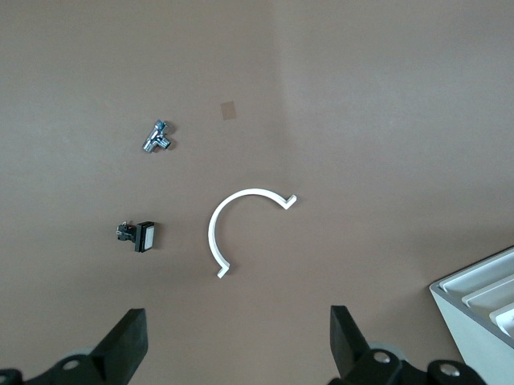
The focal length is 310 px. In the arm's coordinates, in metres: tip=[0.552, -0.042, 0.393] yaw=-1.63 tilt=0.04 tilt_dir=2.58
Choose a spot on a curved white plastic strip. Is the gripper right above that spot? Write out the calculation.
Curved white plastic strip: at (252, 192)
Spot straight below the gripper: (258, 202)
Gap right in the image ≈ -0.010 m
Gap up in the image ≈ 0.019 m
Image right, in the arm's axes = (cos(yaw), sin(yaw)) = (cos(-1.63), sin(-1.63)) = (-0.059, -0.998)
Image up, in the arm's axes = (-sin(yaw), cos(yaw)) = (0.998, -0.059)
Move = gap right · image right + gap up · image up = -0.010 · (-0.059, -0.998) + 0.019 · (0.998, -0.059) = (0.020, 0.009) m
Goal = tip + move = (0.552, -0.042) + (0.020, 0.009) = (0.572, -0.033) m
Length of the move = √(0.020² + 0.009²) = 0.022 m
Lined up (within 0.02 m)? 0.022 ≥ 0.02, so no
